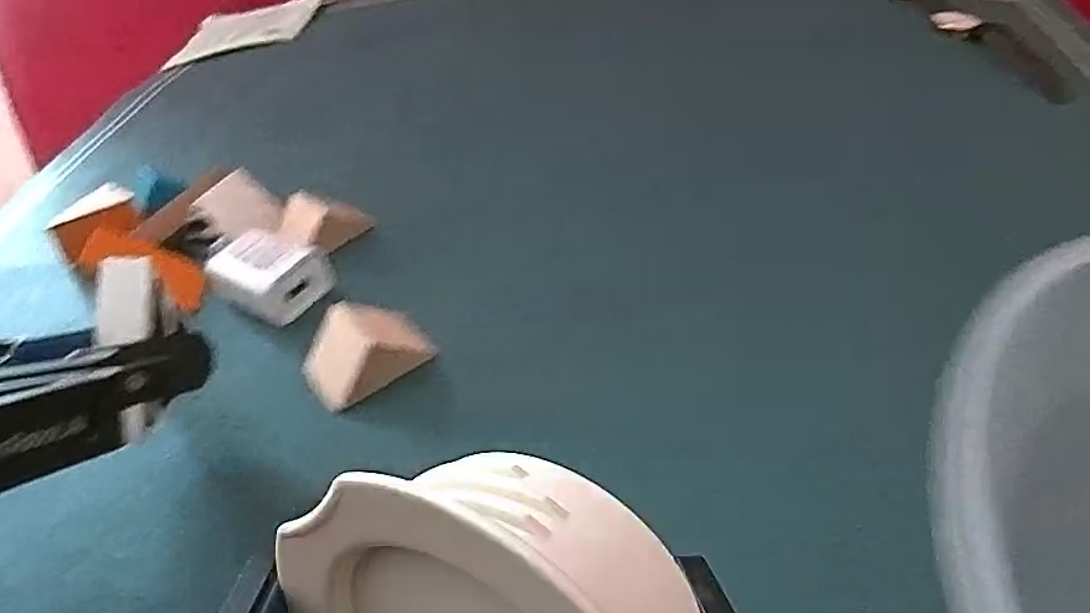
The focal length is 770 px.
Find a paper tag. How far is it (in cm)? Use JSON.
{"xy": [282, 22], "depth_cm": 61.6}
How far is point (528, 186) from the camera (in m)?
0.328
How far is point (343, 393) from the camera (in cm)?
24.9
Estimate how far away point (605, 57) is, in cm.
41.5
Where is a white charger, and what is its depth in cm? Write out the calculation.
Position in the image: (268, 274)
Edges: (249, 311), (288, 239)
Size in pixels = sqrt((288 - 249)^2 + (311 - 239)^2) = 82 px
Physical size: about 3.2 cm
Depth = focal length * physical size / size in pixels = 770 * 3.2 / 82 = 30.0 cm
